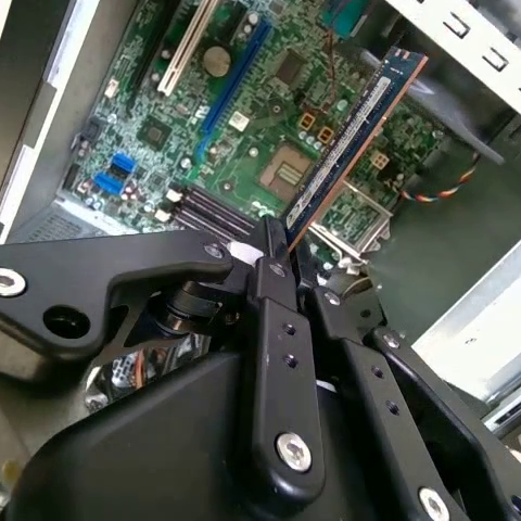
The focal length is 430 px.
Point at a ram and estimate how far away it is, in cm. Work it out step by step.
Position in the image: (358, 130)
Endpoints: (285, 231), (410, 52)
Span in pixels = √((410 − 285)² + (231 − 52)²) = 218 px
Physical span ≈ 6.5 cm
Depth = focal length × physical span ÷ span in pixels = 430 × 6.5 ÷ 218 = 12.8 cm
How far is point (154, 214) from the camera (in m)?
0.377
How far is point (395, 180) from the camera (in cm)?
35.8
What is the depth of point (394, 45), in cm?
19.0
